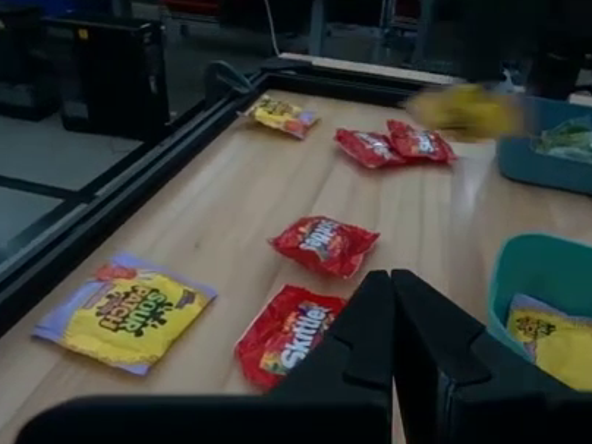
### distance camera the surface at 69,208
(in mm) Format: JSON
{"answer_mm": 1867}

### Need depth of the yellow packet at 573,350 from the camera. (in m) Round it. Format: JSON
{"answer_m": 0.24}

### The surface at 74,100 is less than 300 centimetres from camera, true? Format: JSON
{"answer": true}

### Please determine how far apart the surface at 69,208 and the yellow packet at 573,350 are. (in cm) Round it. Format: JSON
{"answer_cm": 191}

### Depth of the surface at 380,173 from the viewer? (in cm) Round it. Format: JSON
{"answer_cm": 46}

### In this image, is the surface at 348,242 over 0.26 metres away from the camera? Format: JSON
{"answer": true}

